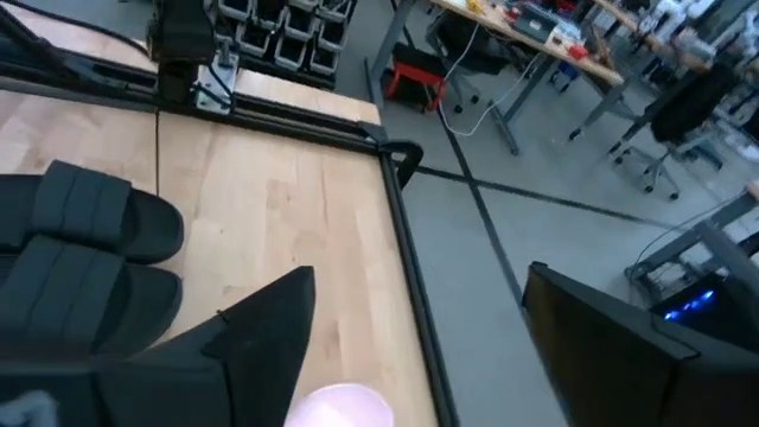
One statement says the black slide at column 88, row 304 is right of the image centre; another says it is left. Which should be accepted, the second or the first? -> the second
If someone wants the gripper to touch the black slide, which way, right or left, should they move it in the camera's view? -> left
